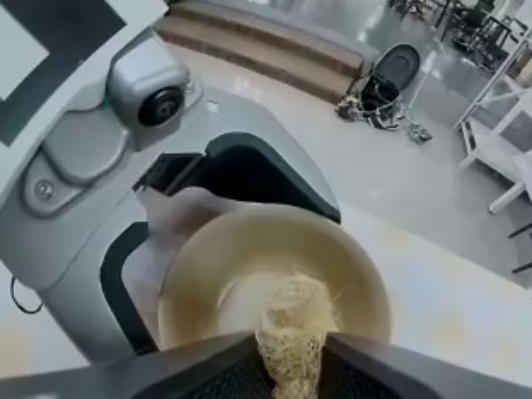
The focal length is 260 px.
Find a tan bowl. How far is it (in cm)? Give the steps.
Pixel: (222, 275)
Edge pixels: (166, 277), (378, 272)
Apparent span = sqrt((378 - 166)^2 + (277 - 272)^2) = 212 px
Physical span ≈ 11.5 cm
Distance = focal length * physical span / apparent span = 260 * 11.5 / 212 = 14.1 cm
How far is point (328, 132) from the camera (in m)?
1.563
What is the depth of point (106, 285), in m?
0.080
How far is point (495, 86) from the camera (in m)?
1.766
